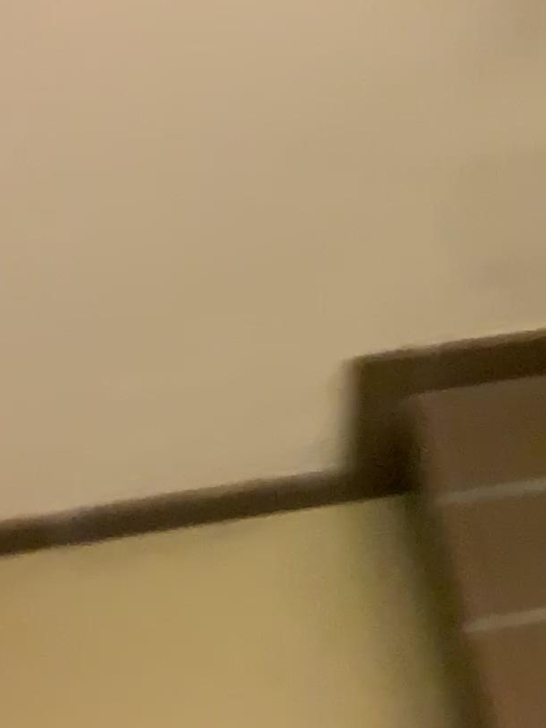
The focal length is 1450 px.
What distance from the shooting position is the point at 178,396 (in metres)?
1.17

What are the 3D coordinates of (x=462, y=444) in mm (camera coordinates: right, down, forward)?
(156, 66, 1189)

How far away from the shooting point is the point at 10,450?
119cm

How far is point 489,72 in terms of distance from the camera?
2.94 ft

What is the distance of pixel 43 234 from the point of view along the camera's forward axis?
965 millimetres

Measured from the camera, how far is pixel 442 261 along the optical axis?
1066 mm

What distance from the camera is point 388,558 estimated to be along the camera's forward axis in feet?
4.37

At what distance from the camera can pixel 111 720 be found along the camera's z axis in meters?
1.26

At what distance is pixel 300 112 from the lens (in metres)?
0.90

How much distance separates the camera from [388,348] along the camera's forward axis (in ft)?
3.80
